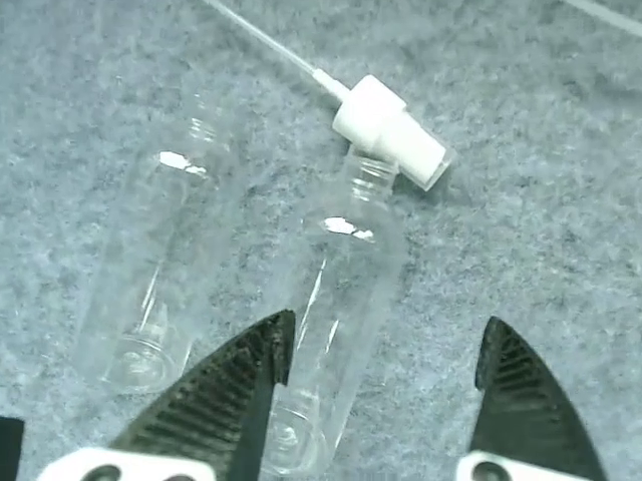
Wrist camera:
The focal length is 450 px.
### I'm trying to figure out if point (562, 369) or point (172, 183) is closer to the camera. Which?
point (562, 369)

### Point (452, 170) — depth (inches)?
6.5

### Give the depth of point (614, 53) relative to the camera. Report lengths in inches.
6.1

